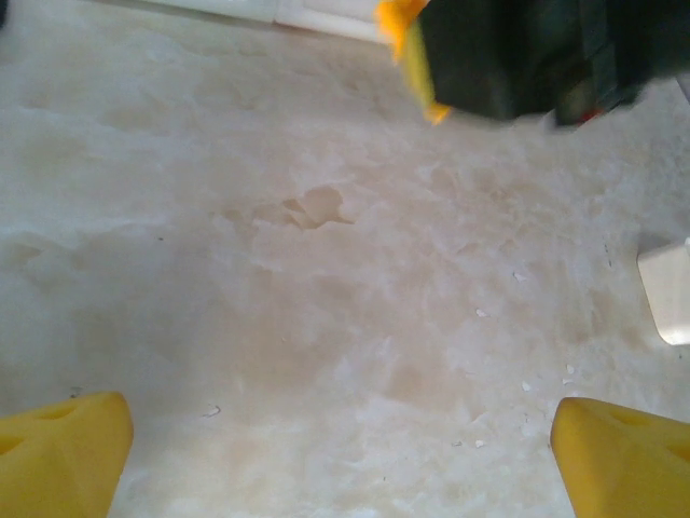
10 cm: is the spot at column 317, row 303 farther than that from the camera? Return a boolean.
True
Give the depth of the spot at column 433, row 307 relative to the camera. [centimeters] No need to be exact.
Its depth is about 27 cm.
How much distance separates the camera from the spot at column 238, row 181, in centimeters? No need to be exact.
Roughly 24 cm from the viewpoint.
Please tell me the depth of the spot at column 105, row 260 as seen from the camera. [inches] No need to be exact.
Looks like 8 in.
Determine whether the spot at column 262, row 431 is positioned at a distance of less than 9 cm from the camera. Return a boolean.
False
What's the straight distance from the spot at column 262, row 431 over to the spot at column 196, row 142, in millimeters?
Looks like 159 mm.
